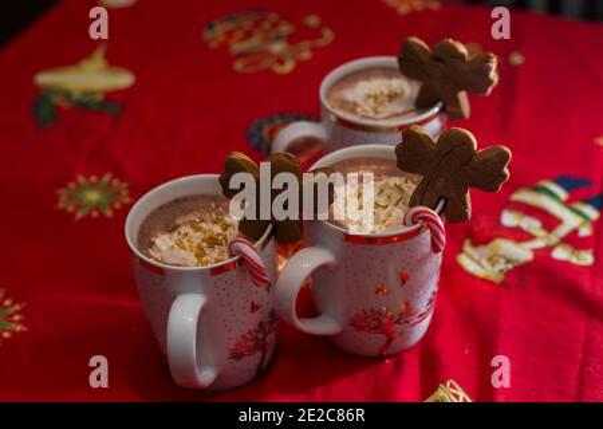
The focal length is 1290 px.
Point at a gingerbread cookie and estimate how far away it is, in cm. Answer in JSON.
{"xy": [276, 166], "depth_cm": 70.1}
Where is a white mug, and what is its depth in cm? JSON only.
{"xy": [204, 303], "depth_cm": 69.6}
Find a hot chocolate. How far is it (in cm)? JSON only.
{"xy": [188, 231], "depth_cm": 73.2}
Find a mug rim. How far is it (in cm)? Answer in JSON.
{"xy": [177, 267], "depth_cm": 69.0}
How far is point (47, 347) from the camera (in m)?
0.767
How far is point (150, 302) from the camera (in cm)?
71.5
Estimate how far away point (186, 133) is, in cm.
94.3
